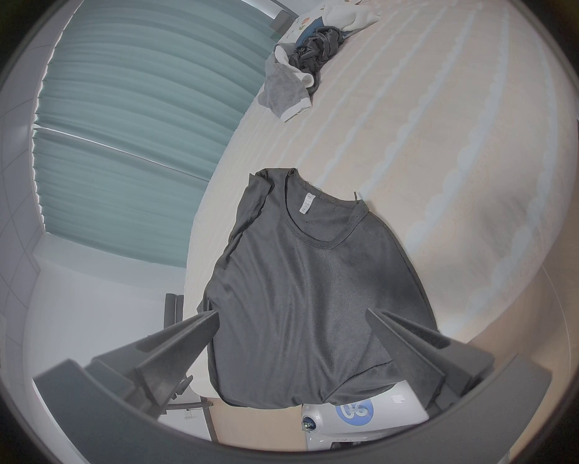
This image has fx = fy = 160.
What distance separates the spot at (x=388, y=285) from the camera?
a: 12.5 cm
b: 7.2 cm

a

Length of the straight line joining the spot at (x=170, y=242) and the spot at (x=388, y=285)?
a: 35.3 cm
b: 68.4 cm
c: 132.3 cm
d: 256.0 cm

d

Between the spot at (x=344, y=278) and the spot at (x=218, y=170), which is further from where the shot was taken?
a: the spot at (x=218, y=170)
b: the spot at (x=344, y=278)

a

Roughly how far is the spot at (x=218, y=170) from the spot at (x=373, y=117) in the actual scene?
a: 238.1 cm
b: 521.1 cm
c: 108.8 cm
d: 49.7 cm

c

